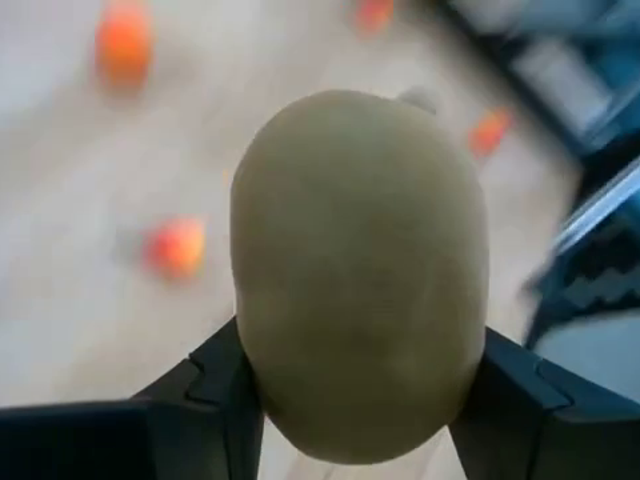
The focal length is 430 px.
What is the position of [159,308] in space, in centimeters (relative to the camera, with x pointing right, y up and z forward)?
(-10.3, -4.4, 27.3)

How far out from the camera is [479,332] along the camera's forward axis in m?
0.077

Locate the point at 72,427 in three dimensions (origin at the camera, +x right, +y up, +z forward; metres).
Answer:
(-0.021, -0.016, 0.035)

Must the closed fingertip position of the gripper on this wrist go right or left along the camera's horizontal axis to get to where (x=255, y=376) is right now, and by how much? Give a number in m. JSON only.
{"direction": "left", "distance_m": 0.020}

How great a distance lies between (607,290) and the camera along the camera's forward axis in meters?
0.627

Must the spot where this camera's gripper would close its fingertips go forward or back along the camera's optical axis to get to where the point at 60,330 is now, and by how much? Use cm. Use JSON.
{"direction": "forward", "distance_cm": 13.4}

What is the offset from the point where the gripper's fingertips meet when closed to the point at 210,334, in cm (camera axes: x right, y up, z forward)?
(-8.1, -4.2, 17.4)

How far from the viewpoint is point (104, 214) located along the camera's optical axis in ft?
0.908

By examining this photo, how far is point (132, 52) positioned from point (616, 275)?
2.149 ft

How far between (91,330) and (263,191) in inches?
8.89

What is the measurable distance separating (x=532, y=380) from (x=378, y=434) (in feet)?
0.089

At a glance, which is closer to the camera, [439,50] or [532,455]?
[532,455]

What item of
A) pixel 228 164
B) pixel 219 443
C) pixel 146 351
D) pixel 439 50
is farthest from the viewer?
pixel 439 50

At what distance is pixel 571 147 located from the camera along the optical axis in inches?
22.04

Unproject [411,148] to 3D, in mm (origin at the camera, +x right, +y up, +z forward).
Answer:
(15, 15, 71)

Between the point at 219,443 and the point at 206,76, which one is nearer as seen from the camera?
the point at 219,443

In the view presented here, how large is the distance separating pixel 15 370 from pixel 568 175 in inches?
24.11

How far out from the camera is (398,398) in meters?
0.073

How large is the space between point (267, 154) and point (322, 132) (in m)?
0.010

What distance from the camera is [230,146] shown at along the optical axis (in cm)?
34.0

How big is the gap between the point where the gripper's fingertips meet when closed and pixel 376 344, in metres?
0.039

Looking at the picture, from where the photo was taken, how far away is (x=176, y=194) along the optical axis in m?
0.305

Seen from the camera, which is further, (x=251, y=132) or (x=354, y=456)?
(x=251, y=132)

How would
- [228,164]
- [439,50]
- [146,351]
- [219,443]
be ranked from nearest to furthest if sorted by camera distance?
[219,443] < [146,351] < [228,164] < [439,50]

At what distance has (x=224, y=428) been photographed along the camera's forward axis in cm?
6.1

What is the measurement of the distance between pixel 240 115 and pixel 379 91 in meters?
0.163

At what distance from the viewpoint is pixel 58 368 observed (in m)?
0.236
